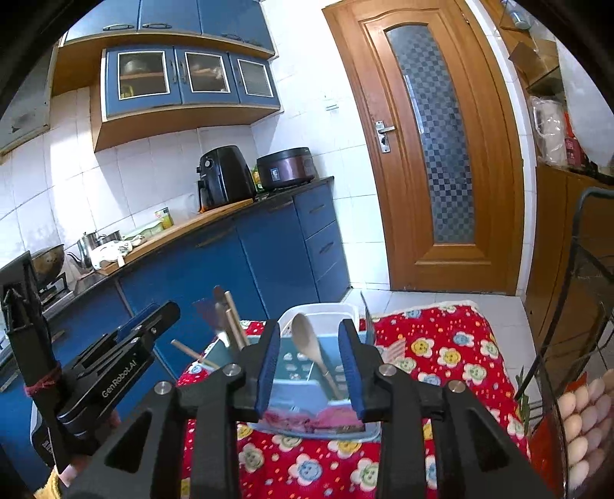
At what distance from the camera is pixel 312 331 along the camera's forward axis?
24.0 centimetres

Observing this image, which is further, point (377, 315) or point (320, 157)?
point (320, 157)

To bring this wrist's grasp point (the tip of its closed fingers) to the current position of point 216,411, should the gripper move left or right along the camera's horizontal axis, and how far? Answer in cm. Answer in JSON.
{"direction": "left", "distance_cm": 2.9}

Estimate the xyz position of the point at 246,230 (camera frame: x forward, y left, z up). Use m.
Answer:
(0.862, 0.232, 0.138)

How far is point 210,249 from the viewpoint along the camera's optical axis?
28.86 inches

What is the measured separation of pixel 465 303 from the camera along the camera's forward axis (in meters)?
0.39

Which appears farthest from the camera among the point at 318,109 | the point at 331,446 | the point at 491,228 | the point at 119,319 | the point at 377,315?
the point at 318,109

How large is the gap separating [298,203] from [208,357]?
0.98 m

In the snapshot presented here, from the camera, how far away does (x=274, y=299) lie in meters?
1.01

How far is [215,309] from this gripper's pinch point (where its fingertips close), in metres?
0.17

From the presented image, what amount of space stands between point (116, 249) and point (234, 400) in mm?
650

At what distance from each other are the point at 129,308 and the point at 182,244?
0.828 ft

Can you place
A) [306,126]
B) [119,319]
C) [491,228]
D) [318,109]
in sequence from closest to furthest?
1. [119,319]
2. [491,228]
3. [318,109]
4. [306,126]

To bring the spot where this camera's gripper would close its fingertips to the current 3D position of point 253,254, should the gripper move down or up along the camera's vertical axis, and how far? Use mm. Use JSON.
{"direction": "up", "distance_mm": 85}

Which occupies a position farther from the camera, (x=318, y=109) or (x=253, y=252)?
(x=318, y=109)

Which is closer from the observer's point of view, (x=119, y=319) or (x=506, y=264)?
(x=119, y=319)

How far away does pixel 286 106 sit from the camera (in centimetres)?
126.5

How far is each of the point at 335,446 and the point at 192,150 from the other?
4.711ft

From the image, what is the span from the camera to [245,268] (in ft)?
2.84

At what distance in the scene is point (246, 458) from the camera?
0.729ft

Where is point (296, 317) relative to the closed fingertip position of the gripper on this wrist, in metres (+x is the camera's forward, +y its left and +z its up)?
(0.096, 0.012, -0.013)

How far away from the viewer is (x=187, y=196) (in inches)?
44.41

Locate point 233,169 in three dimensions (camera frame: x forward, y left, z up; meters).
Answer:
(0.988, 0.343, 0.450)

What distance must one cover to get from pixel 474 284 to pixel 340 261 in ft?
2.91

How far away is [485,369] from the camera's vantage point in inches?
9.79

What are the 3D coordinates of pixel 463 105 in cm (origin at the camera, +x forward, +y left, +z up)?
(77.5, -77.9, 80.9)

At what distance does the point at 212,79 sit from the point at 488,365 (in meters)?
1.44
